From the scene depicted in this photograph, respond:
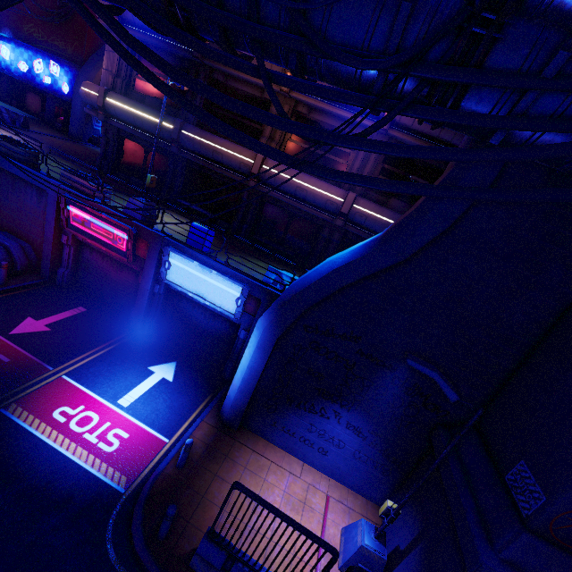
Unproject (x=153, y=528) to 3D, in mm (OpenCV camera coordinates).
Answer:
(-3205, 5860, 6906)

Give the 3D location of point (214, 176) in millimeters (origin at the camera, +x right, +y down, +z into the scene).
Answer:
(-4218, -6418, 16766)

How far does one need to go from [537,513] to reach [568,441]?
57.5 inches

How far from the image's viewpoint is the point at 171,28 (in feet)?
16.1

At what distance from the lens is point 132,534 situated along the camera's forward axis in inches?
262

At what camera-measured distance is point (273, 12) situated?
4543 millimetres

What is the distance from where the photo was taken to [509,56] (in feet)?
12.5

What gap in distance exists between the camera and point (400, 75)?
388 centimetres

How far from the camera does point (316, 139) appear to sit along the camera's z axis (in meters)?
4.35

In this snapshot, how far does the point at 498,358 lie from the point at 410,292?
2.84 metres

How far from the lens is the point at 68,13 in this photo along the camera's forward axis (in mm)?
23844

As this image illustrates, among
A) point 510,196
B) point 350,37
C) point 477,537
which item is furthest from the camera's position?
point 477,537

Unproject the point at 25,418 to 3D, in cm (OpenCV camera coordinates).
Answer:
(-742, 378, 815)

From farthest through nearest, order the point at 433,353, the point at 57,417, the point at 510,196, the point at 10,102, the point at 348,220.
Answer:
the point at 10,102 → the point at 348,220 → the point at 57,417 → the point at 433,353 → the point at 510,196

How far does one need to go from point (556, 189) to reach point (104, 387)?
41.6 ft

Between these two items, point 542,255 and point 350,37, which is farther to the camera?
point 542,255

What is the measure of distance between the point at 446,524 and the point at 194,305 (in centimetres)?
1099

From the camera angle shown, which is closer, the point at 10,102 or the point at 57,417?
the point at 57,417

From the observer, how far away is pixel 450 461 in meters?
7.12

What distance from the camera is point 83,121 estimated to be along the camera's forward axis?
989 inches

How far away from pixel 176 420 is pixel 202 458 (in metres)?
1.71

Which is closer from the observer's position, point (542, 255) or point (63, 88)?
point (542, 255)

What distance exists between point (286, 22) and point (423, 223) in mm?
4915
